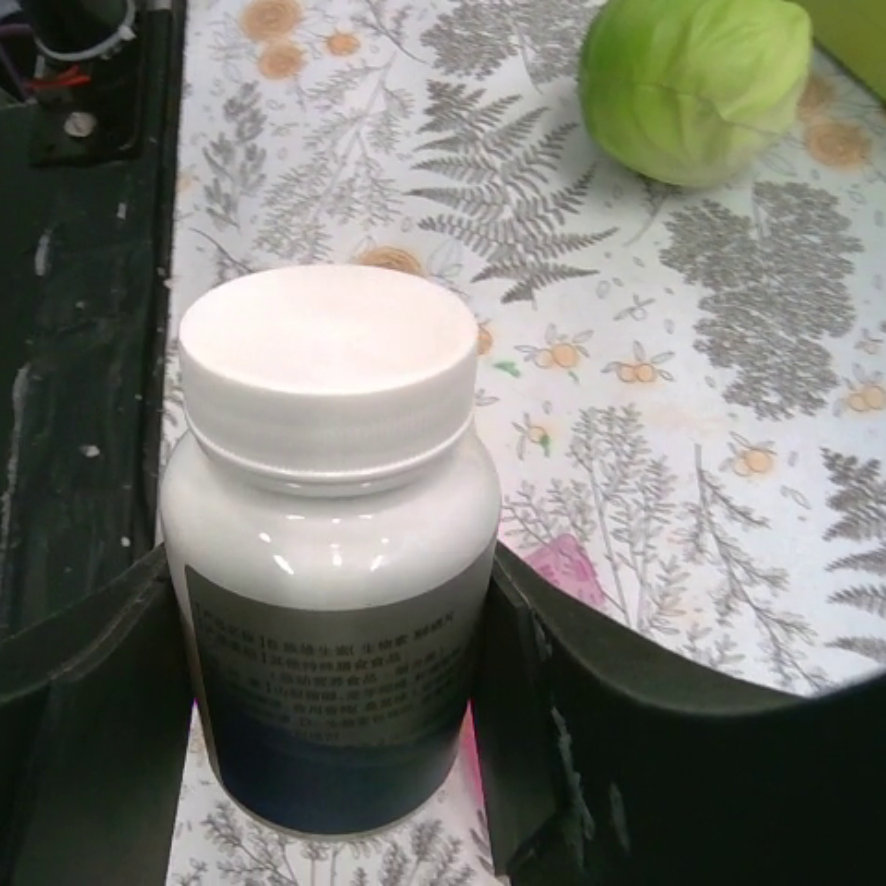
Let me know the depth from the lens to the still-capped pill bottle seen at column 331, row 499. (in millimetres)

Approx. 89 mm.

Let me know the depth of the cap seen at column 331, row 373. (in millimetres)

Approx. 81 mm.

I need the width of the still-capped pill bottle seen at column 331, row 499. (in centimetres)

Approx. 4.5 cm.

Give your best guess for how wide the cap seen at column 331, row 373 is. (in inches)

Approx. 1.4 in.

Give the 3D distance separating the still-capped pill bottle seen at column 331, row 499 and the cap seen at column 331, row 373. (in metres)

Approx. 0.016 m.

